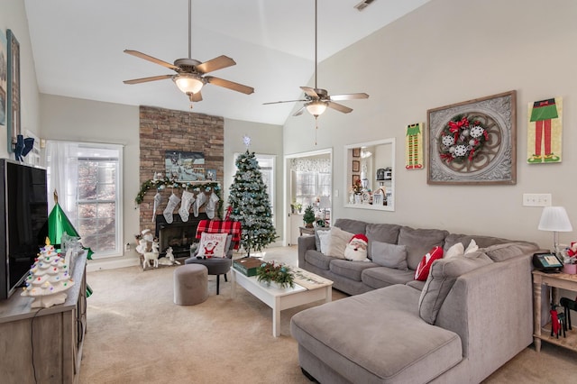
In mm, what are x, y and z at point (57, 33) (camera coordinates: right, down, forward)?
(-3067, -2099, 3990)

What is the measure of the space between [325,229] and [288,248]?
2.20 meters

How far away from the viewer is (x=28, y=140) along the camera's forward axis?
294 centimetres

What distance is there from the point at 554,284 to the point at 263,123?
5580 mm

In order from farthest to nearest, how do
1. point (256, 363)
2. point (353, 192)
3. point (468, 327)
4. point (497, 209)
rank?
point (353, 192) > point (497, 209) > point (256, 363) > point (468, 327)

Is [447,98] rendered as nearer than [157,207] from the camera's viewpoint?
Yes

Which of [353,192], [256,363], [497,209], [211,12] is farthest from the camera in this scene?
[353,192]

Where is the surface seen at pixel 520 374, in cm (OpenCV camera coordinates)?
(177, 139, 229)

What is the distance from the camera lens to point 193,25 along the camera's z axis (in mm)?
4320

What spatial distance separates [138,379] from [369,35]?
5.09m

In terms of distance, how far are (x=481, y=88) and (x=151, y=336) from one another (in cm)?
434

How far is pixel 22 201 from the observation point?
2.09 meters

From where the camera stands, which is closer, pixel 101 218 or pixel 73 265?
pixel 73 265

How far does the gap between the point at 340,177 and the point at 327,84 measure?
172 centimetres

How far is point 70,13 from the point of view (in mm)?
3791

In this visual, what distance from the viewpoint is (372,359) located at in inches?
65.9

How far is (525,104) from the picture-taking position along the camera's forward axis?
10.0 feet

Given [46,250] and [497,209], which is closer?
[46,250]

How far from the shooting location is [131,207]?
5359mm

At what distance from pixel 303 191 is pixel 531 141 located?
4815 mm

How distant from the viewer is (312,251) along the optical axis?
4.48 metres

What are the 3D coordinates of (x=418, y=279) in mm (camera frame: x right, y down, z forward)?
(1320, 891, 3049)

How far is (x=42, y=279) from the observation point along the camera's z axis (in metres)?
1.77
